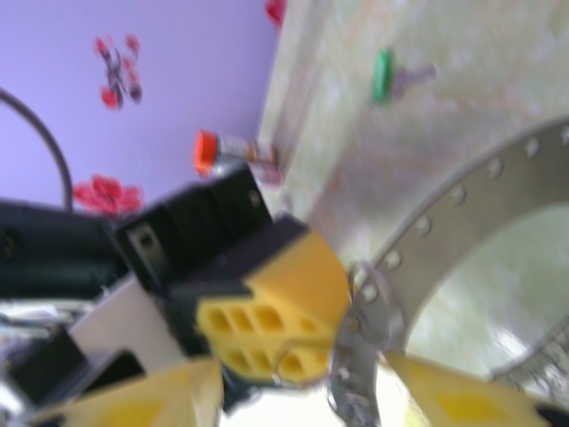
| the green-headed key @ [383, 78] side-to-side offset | right by 8 centimetres |
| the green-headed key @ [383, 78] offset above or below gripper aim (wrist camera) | up by 6 centimetres |
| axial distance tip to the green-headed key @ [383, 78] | 27 centimetres |
